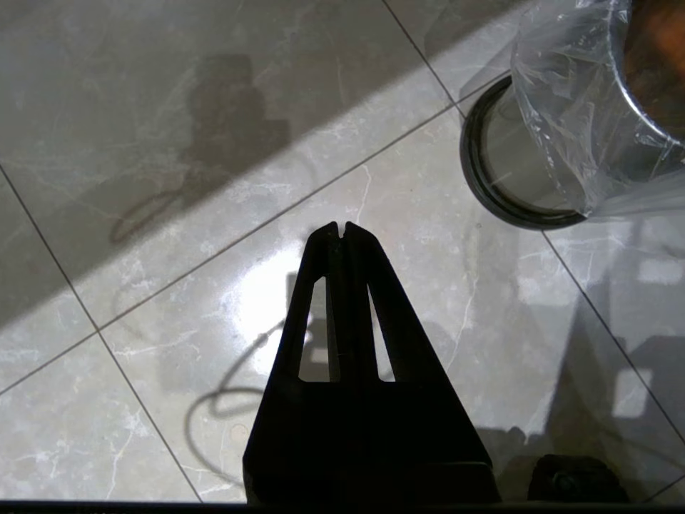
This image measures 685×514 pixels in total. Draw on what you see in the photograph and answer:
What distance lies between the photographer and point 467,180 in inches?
27.78

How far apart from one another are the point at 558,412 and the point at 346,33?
0.640 metres

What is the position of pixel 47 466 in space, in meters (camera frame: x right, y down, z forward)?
(-0.425, 0.303, 0.627)

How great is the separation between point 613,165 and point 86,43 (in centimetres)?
71.7

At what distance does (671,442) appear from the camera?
2.273ft

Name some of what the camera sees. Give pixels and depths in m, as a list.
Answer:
- bin (587, 122): 0.421 m

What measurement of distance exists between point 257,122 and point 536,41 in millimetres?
395

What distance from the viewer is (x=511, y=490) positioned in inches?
26.39

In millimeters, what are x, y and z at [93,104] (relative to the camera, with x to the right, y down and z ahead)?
(-375, -229, 670)

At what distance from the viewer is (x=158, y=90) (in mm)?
681

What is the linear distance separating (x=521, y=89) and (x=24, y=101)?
2.245 feet

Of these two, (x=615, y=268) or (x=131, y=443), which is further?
(x=615, y=268)

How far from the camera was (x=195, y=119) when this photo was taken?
2.235 feet

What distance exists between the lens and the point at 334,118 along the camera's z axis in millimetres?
700

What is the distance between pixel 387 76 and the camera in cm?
71.2

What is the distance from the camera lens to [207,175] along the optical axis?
675mm
